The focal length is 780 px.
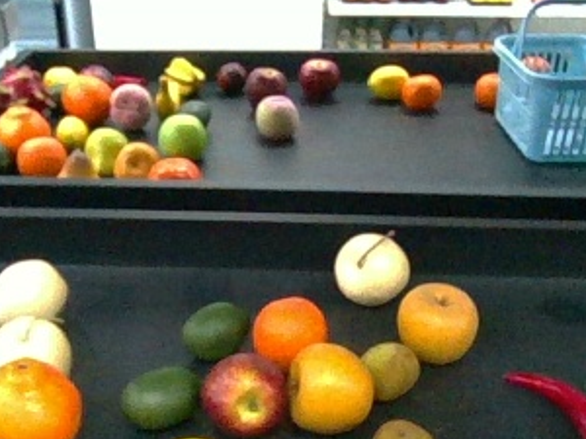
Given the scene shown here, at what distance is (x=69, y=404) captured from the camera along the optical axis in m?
0.674

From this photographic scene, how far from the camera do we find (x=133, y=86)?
1.543 metres

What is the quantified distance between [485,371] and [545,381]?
0.065 m

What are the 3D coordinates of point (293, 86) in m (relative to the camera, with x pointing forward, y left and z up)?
(1.791, -0.001, 0.295)

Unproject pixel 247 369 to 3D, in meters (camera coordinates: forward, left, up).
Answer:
(0.709, 0.043, -0.139)

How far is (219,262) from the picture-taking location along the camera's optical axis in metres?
1.019

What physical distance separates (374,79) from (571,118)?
0.505m

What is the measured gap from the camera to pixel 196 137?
1.373 metres

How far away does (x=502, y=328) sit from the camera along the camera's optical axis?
0.909 meters

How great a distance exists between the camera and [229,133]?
4.992ft

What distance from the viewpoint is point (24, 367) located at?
2.194ft

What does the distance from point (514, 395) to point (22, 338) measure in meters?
0.500

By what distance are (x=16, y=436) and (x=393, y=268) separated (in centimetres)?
47.6

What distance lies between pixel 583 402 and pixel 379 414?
0.647 feet

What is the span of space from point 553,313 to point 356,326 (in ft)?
0.793

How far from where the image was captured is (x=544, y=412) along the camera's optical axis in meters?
0.769

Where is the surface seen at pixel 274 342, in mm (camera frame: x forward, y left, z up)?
(789, 19, -126)

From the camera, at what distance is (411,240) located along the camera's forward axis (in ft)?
3.339
